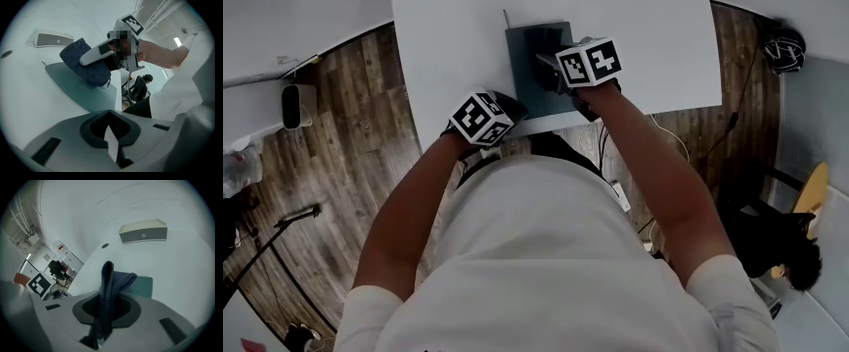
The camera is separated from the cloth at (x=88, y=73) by 124 millimeters.
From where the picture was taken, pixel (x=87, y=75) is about 124 millimeters away.
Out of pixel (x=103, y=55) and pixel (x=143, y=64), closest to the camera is pixel (x=103, y=55).
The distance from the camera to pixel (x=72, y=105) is 84 millimeters.
